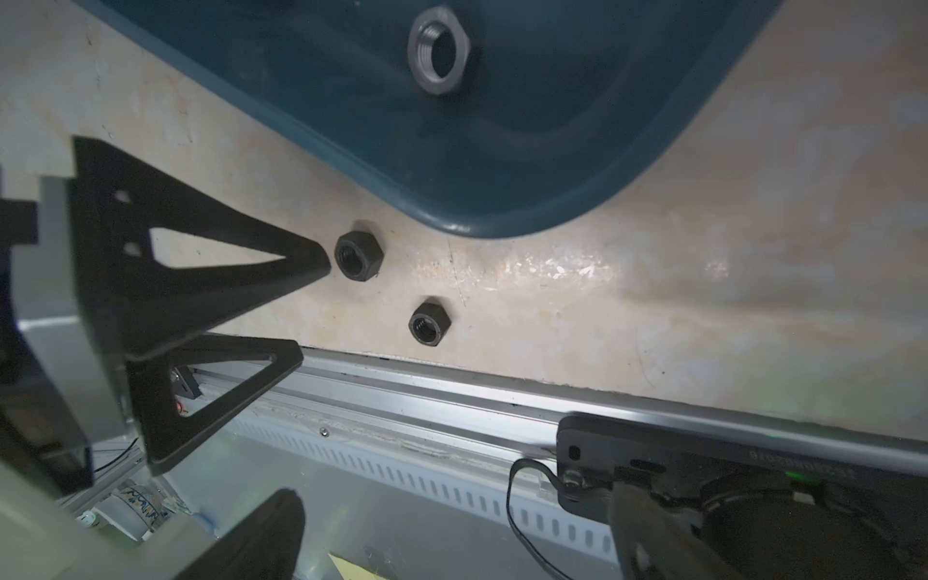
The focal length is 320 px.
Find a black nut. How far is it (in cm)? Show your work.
Location: (359, 254)
Opposite edges: (339, 266), (378, 244)
Apparent size = sqrt((378 - 339)^2 + (266 - 244)^2) = 45 px
Real size: about 2.6 cm
Distance from the camera = focal length * real size / apparent size = 320 * 2.6 / 45 = 18.5 cm
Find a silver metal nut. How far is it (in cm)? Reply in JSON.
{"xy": [436, 21], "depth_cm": 11.7}
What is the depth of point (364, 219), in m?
0.186
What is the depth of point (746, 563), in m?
0.131
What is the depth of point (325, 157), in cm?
10.0
